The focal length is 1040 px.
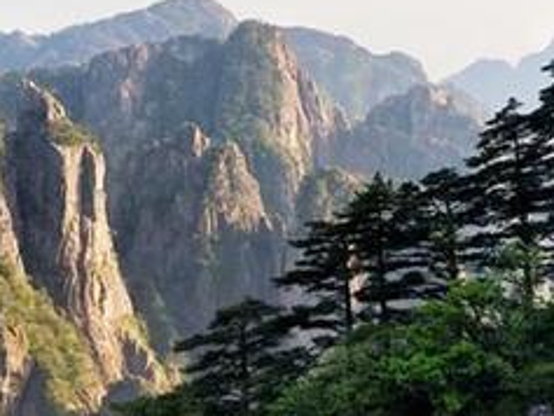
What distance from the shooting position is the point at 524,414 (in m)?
26.9

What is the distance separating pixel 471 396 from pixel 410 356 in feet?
6.92

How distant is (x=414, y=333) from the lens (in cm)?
3031

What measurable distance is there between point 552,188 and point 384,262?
7177mm

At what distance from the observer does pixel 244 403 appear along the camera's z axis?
1555 inches

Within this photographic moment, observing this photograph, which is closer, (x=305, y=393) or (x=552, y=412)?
(x=552, y=412)

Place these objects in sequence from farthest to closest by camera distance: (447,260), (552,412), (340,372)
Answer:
(447,260) → (340,372) → (552,412)

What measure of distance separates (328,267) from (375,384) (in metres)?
11.8

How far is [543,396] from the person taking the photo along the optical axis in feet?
90.9

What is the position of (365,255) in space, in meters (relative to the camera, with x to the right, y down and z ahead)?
(3.39, 1.83, 40.50)

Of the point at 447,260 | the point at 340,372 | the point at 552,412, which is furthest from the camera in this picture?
the point at 447,260

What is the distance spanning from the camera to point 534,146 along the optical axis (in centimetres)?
4219

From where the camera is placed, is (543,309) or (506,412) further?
(543,309)

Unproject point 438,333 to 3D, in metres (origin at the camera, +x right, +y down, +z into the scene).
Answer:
(4.55, 3.53, 30.09)

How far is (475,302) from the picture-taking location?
30985mm

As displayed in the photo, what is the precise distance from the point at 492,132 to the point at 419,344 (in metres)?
14.9

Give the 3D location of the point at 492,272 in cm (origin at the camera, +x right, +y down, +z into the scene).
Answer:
(745, 222, 3688)

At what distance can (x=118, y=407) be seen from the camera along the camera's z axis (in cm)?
3641

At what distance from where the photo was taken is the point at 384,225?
39.6 metres

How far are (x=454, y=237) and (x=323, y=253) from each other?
510cm

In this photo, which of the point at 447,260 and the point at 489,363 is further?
the point at 447,260

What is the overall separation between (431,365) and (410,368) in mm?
559

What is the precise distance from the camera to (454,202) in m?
43.9
